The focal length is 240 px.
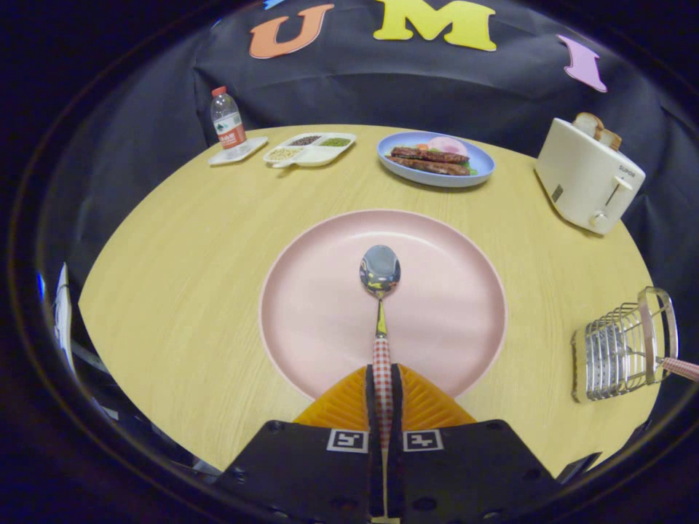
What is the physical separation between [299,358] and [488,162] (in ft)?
1.437

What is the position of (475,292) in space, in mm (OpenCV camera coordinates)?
(111, 32, 187)

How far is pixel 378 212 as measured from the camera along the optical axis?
0.238 meters

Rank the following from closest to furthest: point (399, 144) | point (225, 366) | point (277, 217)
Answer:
point (225, 366) → point (277, 217) → point (399, 144)

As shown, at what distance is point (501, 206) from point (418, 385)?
30.6 centimetres

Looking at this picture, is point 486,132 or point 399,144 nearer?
point 399,144

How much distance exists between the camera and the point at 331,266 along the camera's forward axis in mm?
222

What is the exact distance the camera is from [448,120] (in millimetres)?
499

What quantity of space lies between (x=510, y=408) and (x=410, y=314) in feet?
0.433

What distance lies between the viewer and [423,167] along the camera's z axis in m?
0.303

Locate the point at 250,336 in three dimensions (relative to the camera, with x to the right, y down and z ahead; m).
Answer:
(-0.090, 0.073, 0.185)

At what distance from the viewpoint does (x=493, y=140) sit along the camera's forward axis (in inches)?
19.47

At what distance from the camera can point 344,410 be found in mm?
87

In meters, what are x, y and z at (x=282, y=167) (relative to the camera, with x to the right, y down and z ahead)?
(-0.129, -0.195, 0.386)

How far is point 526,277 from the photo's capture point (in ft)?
0.650

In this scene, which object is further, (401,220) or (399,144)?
(399,144)

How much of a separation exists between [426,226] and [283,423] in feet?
0.738

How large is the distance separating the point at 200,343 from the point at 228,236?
154 mm

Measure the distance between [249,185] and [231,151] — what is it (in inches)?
7.15

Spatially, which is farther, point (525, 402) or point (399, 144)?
point (399, 144)

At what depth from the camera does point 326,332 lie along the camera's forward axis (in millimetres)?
179

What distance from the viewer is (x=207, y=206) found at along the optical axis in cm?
33.2

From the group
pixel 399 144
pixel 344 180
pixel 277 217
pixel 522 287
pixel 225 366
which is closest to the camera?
pixel 225 366
